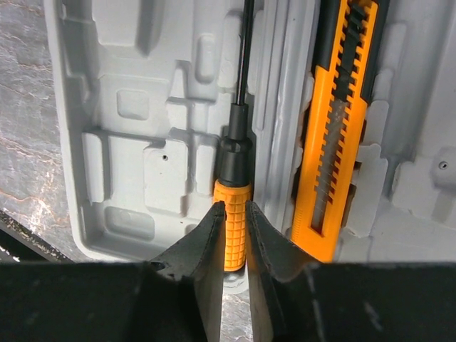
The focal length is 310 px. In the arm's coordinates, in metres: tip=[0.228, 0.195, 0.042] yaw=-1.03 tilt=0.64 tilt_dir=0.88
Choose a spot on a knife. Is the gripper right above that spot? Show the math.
Knife: at (335, 127)
Where the gripper would land: (248, 188)
Gap right in the picture ≈ 0.045 m
Gap up in the picture ≈ 0.037 m
Picture right, in the arm's axes = (cos(yaw), sin(yaw)) = (cos(-1.03), sin(-1.03)) = (0.515, -0.857)
Picture up, in the arm's axes = (-sin(yaw), cos(yaw)) = (0.857, 0.515)
Move = gap right · picture right + gap up · picture up = 0.045 · (0.515, -0.857) + 0.037 · (0.857, 0.515) = (0.055, -0.020) m
Target = tip + move = (0.228, 0.195) + (0.055, -0.020) = (0.283, 0.175) m
Length of the move = √(0.055² + (-0.020)²) = 0.059 m
Lined up (within 0.02 m)? 0.059 ≥ 0.02, so no
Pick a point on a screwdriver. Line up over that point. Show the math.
Screwdriver: at (235, 232)
Where the gripper would land: (248, 188)
Gap right in the picture ≈ -0.002 m
Gap up in the picture ≈ -0.020 m
Picture right, in the arm's axes = (cos(yaw), sin(yaw)) = (cos(-1.03), sin(-1.03)) = (0.515, -0.857)
Picture up, in the arm's axes = (-sin(yaw), cos(yaw)) = (0.857, 0.515)
Move = gap right · picture right + gap up · picture up = -0.002 · (0.515, -0.857) + (-0.020) · (0.857, 0.515) = (-0.018, -0.009) m
Target = tip + move = (0.228, 0.195) + (-0.018, -0.009) = (0.210, 0.186) m
Length of the move = √((-0.018)² + (-0.009)²) = 0.02012 m
Lined up already (within 0.02 m)? 0.02012 ≥ 0.02, so no
